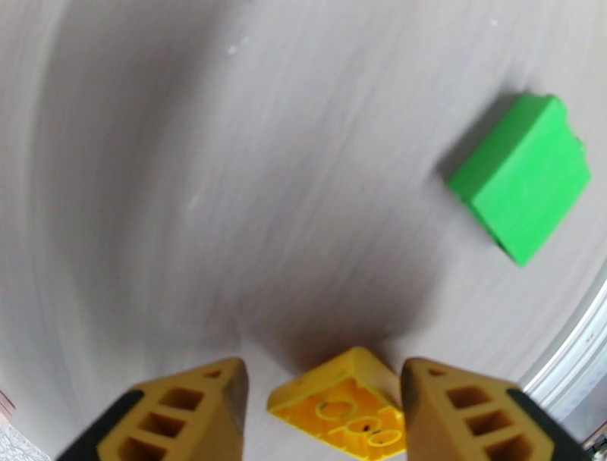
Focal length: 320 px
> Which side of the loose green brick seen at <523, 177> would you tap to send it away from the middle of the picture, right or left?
left
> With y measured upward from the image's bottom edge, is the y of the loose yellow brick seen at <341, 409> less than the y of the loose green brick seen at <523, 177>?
yes
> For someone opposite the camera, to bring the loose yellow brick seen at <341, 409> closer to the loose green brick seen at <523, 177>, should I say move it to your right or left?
left
